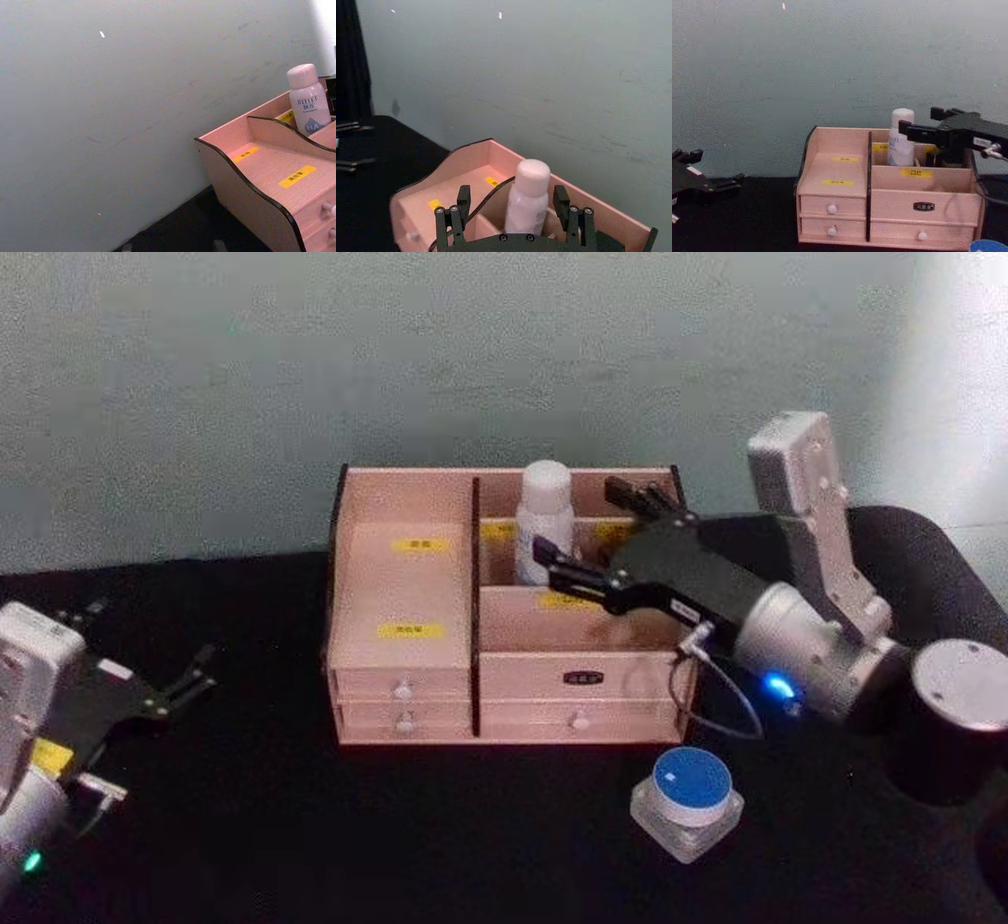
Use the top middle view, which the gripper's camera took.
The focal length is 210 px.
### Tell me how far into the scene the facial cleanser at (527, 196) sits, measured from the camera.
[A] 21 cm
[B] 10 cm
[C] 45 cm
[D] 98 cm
[A] 21 cm

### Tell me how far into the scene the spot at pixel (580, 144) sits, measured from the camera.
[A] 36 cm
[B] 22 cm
[A] 36 cm

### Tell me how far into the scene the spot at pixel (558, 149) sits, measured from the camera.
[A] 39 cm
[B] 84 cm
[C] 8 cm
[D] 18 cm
[A] 39 cm

